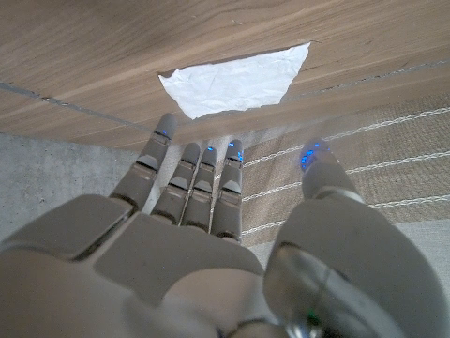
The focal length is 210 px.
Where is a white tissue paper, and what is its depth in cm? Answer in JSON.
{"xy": [240, 84], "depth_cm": 33.3}
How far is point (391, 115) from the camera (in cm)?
59.9
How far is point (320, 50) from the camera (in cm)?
27.2
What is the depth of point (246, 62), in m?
0.270
